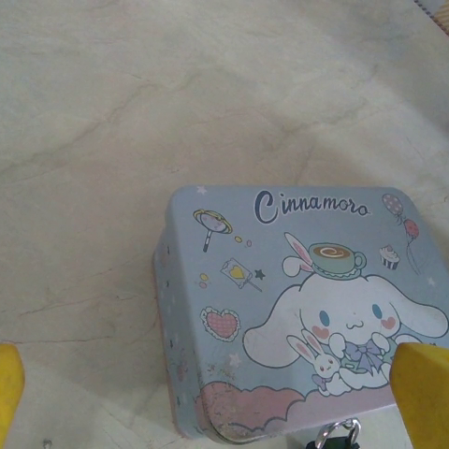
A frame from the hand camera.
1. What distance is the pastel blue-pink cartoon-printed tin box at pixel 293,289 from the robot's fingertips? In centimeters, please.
Around 10.8 centimeters
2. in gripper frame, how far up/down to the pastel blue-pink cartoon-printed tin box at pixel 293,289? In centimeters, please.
Down 4.3 centimeters
